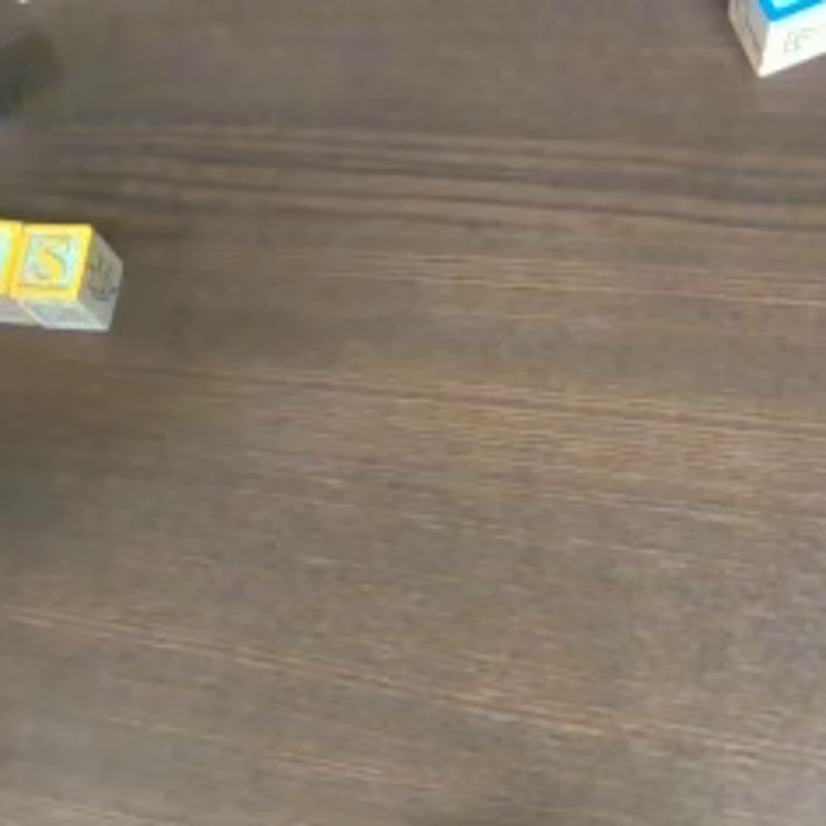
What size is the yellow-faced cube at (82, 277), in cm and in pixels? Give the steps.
Physical size ≈ 4.2 cm
Endpoints: (14, 271), (121, 281)
Apparent size = sqrt((121 - 14)^2 + (281 - 271)^2) = 107 px
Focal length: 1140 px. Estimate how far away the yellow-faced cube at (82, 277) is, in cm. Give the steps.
Distance from the camera = focal length * physical size / apparent size = 1140 * 4.2 / 107 = 44.7 cm
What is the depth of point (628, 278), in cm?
39.7
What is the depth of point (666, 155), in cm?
40.4
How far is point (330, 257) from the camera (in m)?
0.432
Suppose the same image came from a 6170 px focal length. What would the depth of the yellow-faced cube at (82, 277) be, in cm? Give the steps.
Distance from the camera = focal length * physical size / apparent size = 6170 * 4.2 / 107 = 242.2 cm
